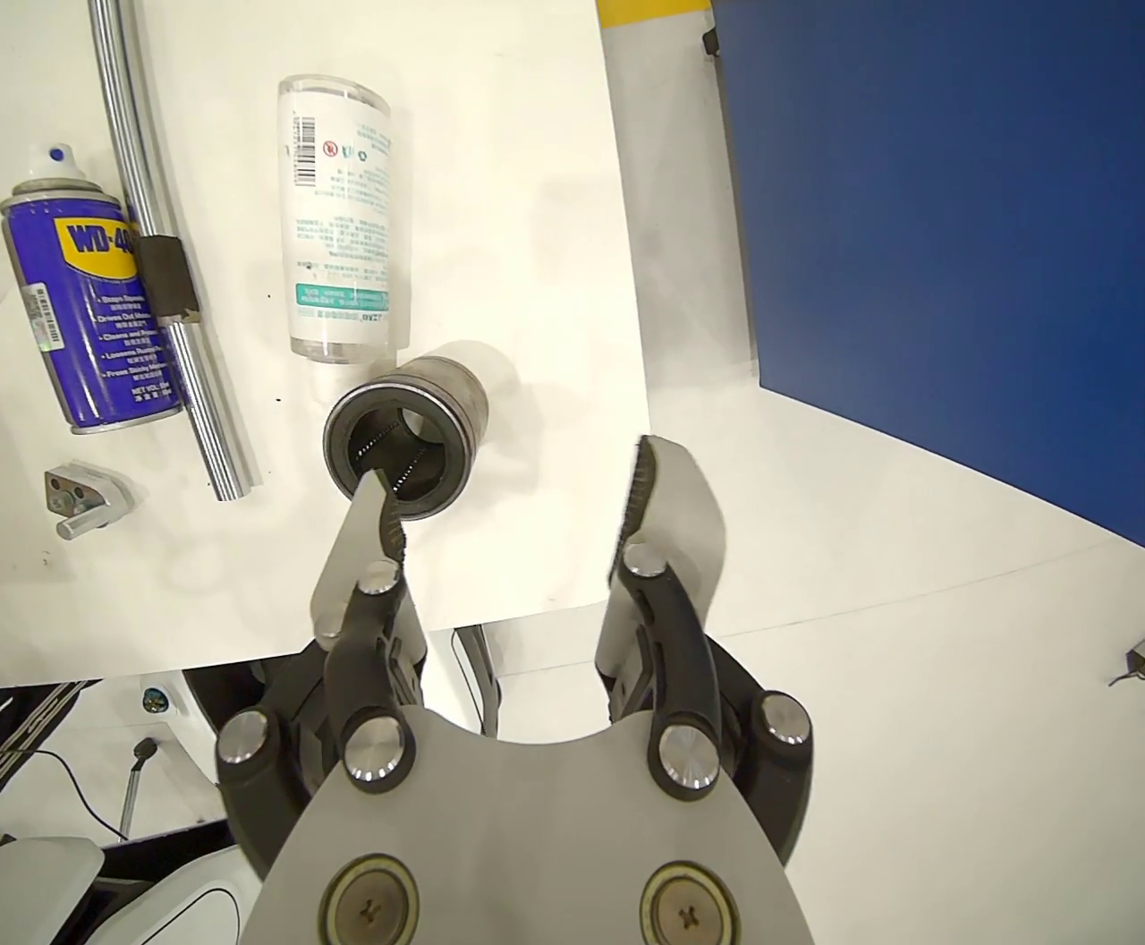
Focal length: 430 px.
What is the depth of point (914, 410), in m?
0.465
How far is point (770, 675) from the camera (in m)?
1.095
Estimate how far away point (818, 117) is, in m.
0.437
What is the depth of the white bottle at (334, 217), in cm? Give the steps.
Real size ~ 9.7 cm
Endpoints: (334, 78), (335, 363)
Size in the image = sqrt((335 - 334)**2 + (363 - 78)**2) = 285 px
Distance = focal length * real size / size in the image = 430 * 9.7 / 285 = 14.6 cm
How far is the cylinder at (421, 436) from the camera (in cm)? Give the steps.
Real size ~ 4.9 cm
Endpoints: (337, 403), (474, 457)
Size in the image = sqrt((474 - 337)**2 + (457 - 403)**2) = 147 px
Distance = focal length * real size / size in the image = 430 * 4.9 / 147 = 14.3 cm
